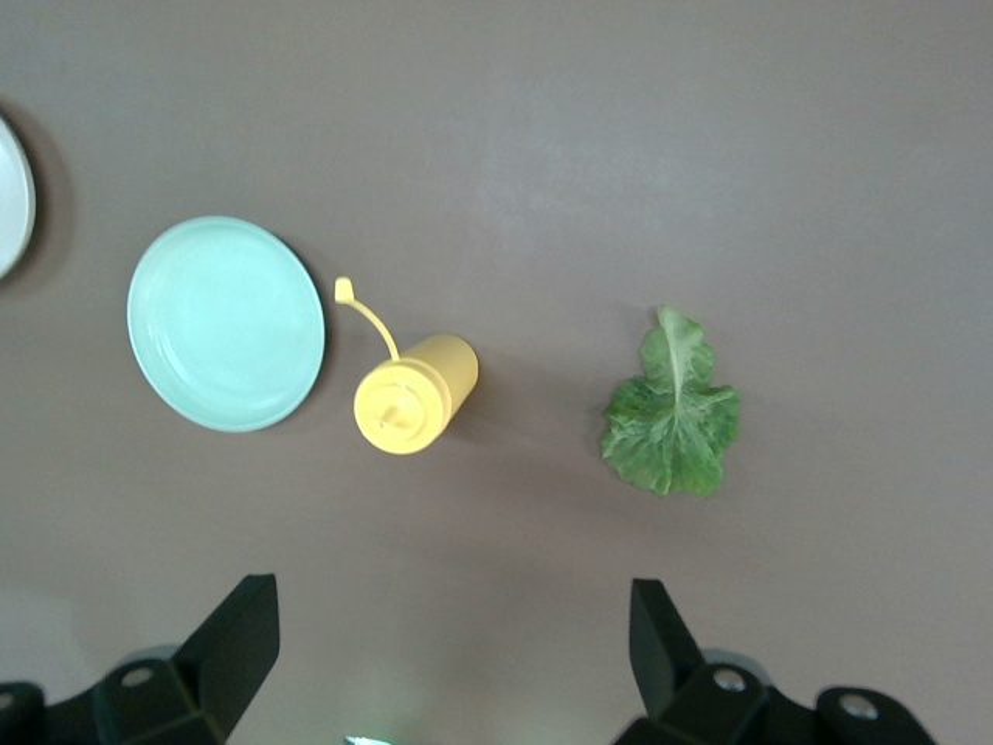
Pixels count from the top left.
Q: If a laser dot intended for the yellow bottle at (408, 399) fell on the leaf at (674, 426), would the dot be off to the left or right of where it should be?
A: right
Q: To keep a tool well away from the yellow bottle at (408, 399), on which side of the leaf should it wait, right or left in the image?
A: right
